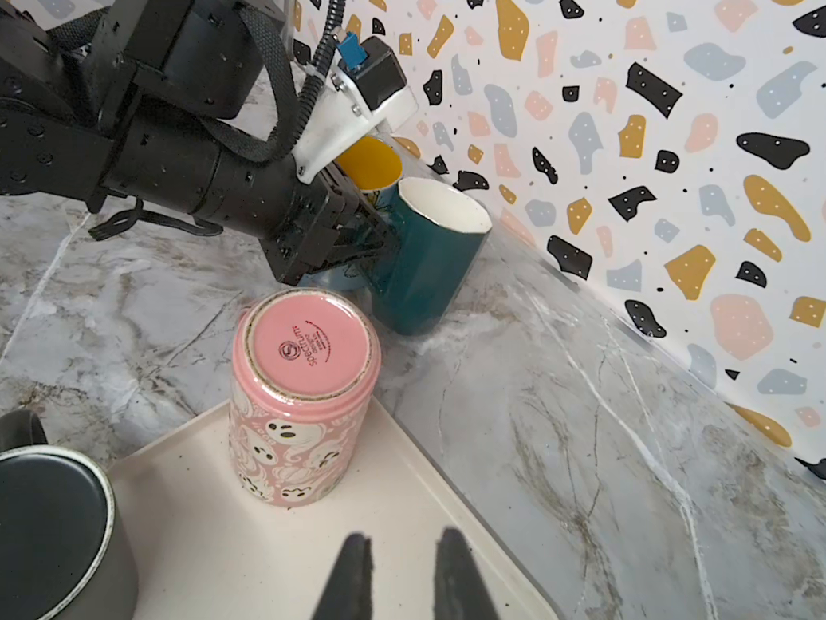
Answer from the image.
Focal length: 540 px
**Question:** Counting sideways only, which of the black mug at (16, 566) or the pink patterned mug at (305, 399) sits farther from the left side of the frame? Answer in JSON.
**Answer:** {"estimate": "the pink patterned mug"}

**Question:** Pulling a blind down over this picture from the top, which disappears first: the pink patterned mug at (305, 399) or the black mug at (16, 566)? Answer in JSON.
**Answer:** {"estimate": "the pink patterned mug"}

**Question:** For the pink patterned mug at (305, 399) to have a larger x coordinate than the black mug at (16, 566), which way must the x-axis increase across the image: left or right? Answer in JSON.
**Answer:** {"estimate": "right"}

